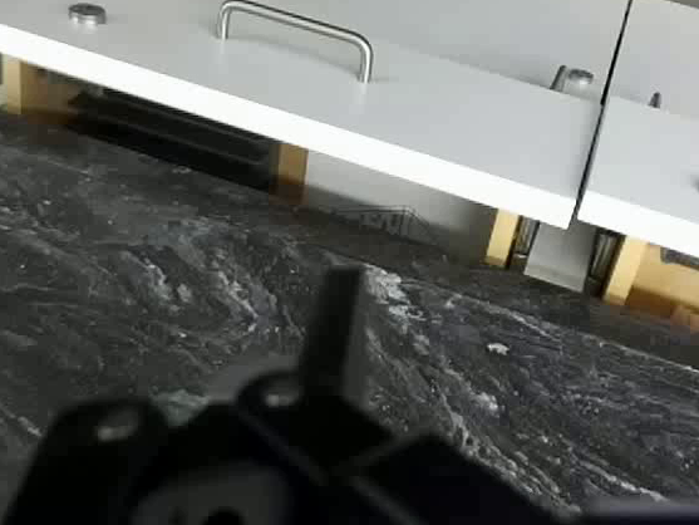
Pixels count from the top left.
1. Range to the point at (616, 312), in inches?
20.0 in
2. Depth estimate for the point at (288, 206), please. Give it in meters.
0.546 m
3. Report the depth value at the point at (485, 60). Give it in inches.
33.5 in
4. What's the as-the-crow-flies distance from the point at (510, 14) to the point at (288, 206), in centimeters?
53.5 cm
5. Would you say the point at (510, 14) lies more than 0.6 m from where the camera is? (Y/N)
Y
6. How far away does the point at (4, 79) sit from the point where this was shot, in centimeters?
62.6 cm
